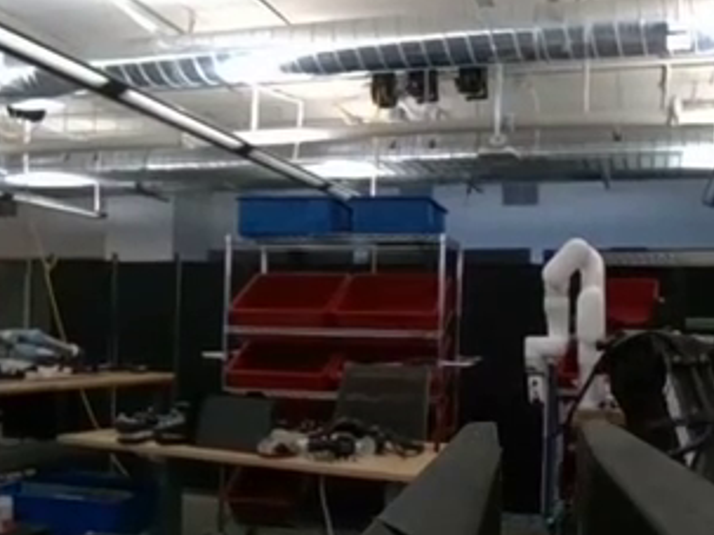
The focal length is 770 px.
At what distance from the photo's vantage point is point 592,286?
8.441 ft

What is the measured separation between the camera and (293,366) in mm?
3685

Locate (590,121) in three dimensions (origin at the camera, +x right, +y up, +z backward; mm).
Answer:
(1422, 888, -4562)

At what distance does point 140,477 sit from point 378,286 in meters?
1.348

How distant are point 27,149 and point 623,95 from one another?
153.28 inches

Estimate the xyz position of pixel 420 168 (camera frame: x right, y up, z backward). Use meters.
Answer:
(0.439, 0.654, -5.147)

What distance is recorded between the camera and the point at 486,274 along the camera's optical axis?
11.972ft

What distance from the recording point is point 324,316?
364.5 centimetres

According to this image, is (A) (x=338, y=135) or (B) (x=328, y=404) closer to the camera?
(B) (x=328, y=404)

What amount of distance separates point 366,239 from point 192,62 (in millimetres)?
1287

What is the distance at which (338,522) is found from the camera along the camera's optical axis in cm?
302.5

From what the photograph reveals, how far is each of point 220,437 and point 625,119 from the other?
308.0 centimetres

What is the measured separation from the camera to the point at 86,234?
18.519 feet

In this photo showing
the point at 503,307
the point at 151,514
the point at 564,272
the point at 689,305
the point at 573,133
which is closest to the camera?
the point at 564,272

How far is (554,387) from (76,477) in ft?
6.894

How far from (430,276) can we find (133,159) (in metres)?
2.711

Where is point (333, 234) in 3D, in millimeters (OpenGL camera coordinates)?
(-100, 153, -3740)

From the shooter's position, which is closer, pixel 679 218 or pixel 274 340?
pixel 274 340

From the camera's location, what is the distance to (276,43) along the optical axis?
3924 mm

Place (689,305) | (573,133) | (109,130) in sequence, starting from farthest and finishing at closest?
(109,130) → (573,133) → (689,305)

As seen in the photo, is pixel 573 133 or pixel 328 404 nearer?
pixel 328 404

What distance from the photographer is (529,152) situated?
4722mm

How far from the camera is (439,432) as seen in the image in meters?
3.363
